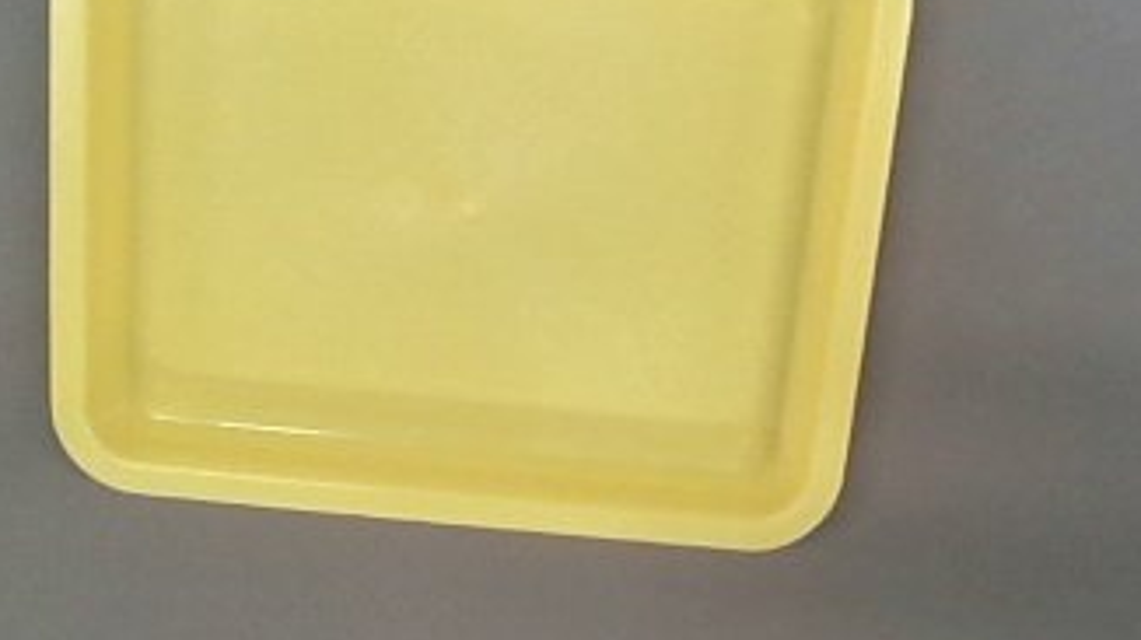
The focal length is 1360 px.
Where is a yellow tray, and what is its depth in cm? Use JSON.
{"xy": [470, 183], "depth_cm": 57.0}
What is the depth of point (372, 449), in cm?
59.6
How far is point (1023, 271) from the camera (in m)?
0.577
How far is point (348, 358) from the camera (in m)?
0.589
